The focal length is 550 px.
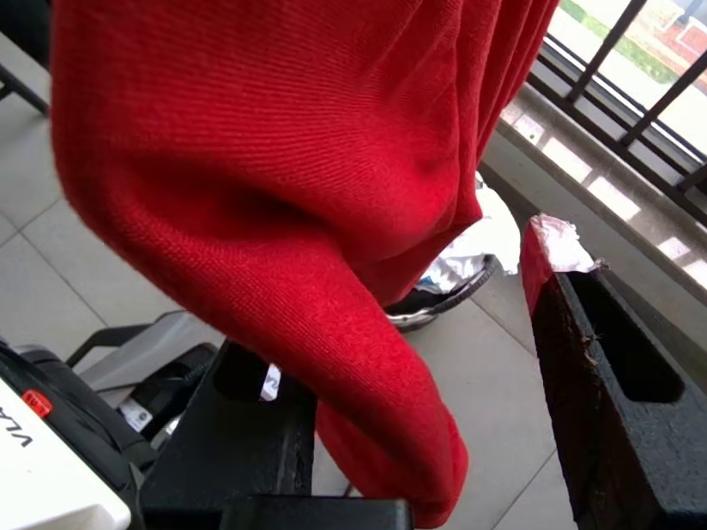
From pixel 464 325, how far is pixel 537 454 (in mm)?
316

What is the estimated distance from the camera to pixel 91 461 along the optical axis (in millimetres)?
363

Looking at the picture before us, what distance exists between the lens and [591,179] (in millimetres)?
1050

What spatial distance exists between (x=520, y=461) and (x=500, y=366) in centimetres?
20.4

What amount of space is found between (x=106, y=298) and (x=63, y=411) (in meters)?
0.96

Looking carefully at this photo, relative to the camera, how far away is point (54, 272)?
129.5 cm

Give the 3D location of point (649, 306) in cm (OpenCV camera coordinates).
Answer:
(64.8, 9.1, 119.2)

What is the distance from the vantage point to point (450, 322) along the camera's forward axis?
1257mm

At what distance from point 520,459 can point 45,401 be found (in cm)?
104.0

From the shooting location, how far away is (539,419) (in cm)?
120.2

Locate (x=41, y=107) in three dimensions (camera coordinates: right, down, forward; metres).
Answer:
(-0.750, -0.380, 1.357)

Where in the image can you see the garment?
(275, 156)

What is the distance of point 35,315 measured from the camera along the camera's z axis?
4.152ft

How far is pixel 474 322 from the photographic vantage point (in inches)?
49.63

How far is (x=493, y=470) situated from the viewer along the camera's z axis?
3.882 feet

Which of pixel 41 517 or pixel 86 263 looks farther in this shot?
pixel 86 263
